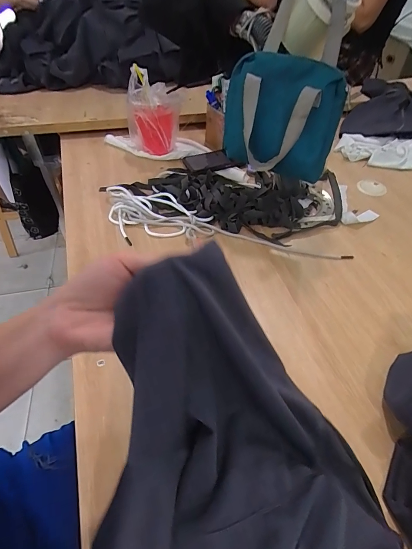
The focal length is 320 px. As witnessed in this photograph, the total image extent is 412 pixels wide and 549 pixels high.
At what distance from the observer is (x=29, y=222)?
47.39 inches

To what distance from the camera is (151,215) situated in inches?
26.56

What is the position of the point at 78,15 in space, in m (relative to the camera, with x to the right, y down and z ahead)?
(-0.389, -0.789, 0.969)

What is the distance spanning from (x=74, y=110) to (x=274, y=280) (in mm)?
828

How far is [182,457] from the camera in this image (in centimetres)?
25.5

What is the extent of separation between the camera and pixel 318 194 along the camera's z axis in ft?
2.432

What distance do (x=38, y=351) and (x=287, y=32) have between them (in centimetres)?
56.2

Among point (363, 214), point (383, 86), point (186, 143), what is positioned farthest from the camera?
point (383, 86)

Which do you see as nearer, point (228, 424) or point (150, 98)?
point (228, 424)

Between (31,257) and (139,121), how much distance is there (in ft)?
3.667

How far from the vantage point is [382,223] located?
0.676 m

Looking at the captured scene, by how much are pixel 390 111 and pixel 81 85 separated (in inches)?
38.83

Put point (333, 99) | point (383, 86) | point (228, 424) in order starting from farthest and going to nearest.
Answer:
point (383, 86) → point (333, 99) → point (228, 424)

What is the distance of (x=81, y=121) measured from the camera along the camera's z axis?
89.0 cm

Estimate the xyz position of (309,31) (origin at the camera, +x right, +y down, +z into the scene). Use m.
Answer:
(0.159, -0.373, 0.487)

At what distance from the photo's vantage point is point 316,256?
608 mm

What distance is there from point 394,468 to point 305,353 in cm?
16.2

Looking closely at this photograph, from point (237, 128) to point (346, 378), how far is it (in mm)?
453

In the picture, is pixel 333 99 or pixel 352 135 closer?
pixel 333 99

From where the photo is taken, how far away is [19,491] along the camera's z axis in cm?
37.2

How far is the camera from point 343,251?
0.609 metres

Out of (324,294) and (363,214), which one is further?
(363,214)

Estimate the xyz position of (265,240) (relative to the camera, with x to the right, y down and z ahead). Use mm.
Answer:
(119, -67, 631)
